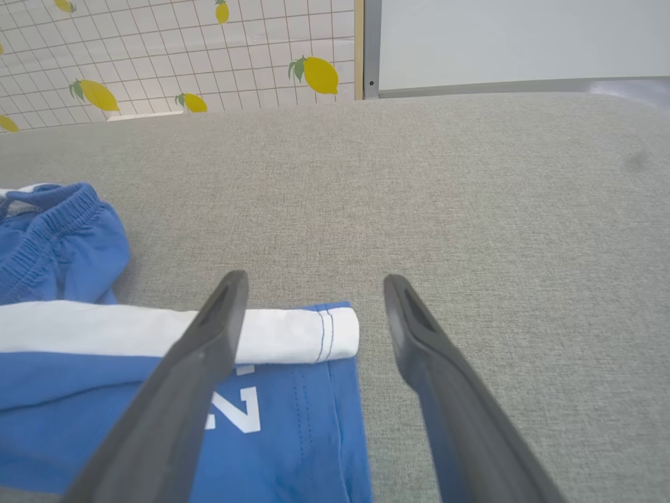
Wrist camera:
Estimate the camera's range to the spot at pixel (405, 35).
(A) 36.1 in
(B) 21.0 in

(A) 36.1 in

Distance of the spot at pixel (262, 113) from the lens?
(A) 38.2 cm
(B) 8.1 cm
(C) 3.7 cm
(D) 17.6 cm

(A) 38.2 cm

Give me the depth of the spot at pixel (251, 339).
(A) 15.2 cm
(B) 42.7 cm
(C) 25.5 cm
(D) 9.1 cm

(A) 15.2 cm

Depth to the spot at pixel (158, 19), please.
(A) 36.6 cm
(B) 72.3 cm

(B) 72.3 cm

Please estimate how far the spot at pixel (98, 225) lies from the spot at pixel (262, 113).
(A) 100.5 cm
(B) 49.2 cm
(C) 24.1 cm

(C) 24.1 cm

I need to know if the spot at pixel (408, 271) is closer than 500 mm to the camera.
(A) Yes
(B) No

(A) Yes

